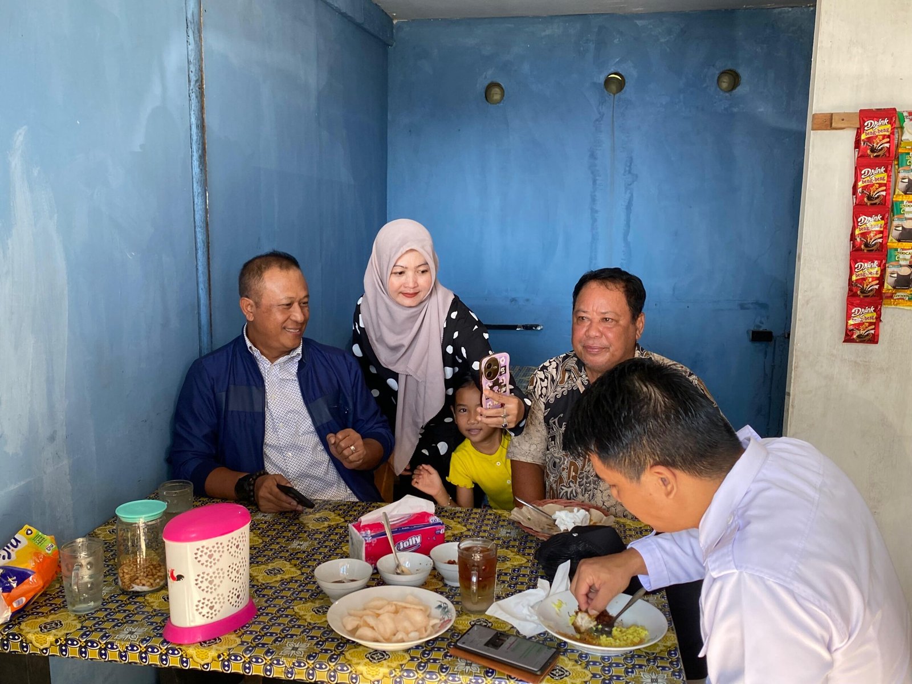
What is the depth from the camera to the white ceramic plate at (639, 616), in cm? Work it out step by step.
Edges: (537, 618), (668, 624)
Physical span across the line of sight ≈ 26.4 cm
Span in the image = √((668 − 537)² + (624 − 618)²) = 131 px
Focal length ≈ 750 px
Distance = focal length × physical span / span in the image = 750 × 26.4 / 131 = 151.1 cm
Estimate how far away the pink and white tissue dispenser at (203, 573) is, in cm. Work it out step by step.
Edges: (209, 504), (209, 639)
Physical span across the line of sight ≈ 25.3 cm
Span in the image = 639 − 504 = 135 px
Distance = focal length × physical span / span in the image = 750 × 25.3 / 135 = 140.6 cm
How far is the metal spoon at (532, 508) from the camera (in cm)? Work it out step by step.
Edges: (514, 496), (555, 519)
Physical span across the line of sight ≈ 12.3 cm
Span in the image = √((555 − 514)² + (519 − 496)²) = 47 px
Distance = focal length × physical span / span in the image = 750 × 12.3 / 47 = 196.3 cm
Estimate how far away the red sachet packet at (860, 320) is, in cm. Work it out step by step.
Edges: (862, 297), (862, 343)
Physical span across the line of sight ≈ 18.0 cm
Span in the image = 343 − 297 = 46 px
Distance = focal length × physical span / span in the image = 750 × 18.0 / 46 = 293.5 cm
